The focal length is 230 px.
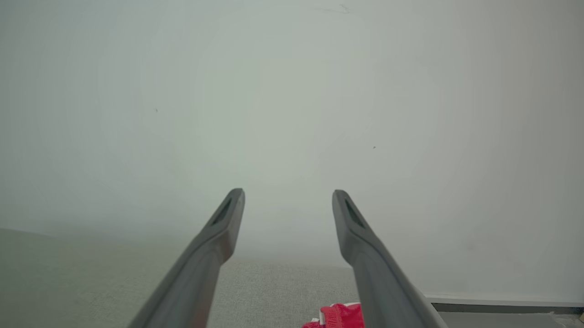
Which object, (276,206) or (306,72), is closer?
(306,72)

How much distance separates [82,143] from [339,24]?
0.73 meters

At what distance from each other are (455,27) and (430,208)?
449 millimetres

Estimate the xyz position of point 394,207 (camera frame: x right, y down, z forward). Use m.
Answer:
(0.287, 0.119, 0.614)

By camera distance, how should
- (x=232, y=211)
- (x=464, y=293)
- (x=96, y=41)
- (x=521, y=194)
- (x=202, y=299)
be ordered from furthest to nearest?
(x=464, y=293), (x=521, y=194), (x=96, y=41), (x=232, y=211), (x=202, y=299)

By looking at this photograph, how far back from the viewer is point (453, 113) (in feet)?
1.75

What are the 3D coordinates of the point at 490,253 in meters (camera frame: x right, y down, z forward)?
(0.606, 0.274, 0.655)

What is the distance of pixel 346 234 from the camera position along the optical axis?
0.08m

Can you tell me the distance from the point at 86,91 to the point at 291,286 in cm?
67.2

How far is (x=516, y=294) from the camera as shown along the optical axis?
2.314ft

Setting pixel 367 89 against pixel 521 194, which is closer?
pixel 367 89

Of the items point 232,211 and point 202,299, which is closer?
point 202,299

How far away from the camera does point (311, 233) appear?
65.0 centimetres

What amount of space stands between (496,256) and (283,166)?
0.71 m

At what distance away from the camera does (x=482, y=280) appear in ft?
2.26

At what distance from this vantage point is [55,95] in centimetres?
55.4

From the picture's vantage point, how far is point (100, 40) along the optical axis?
51.2 cm

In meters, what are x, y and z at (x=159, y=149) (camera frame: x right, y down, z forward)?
(-0.345, -0.039, 0.587)

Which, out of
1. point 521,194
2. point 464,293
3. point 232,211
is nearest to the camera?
point 232,211

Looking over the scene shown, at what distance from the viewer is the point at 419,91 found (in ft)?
1.71

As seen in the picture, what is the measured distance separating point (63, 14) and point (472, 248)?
125.4cm

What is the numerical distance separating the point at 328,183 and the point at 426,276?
17.74 inches

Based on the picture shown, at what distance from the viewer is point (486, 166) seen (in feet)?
1.86
